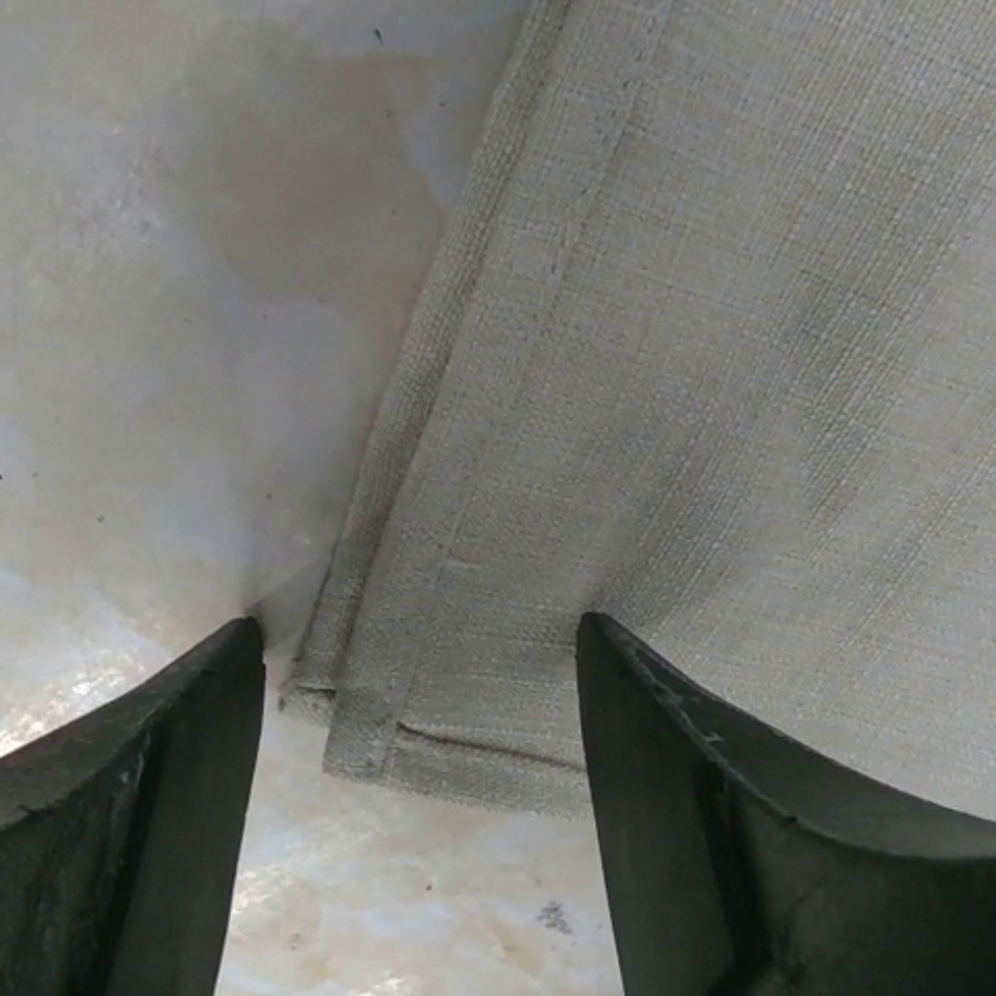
Are you pointing at the cloth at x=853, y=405 closely enough that the miss is under 5 cm? Return a boolean.
Answer:
False
How far must I push the gripper forward so the fingertips line up with the cloth?
Answer:
1.5 cm
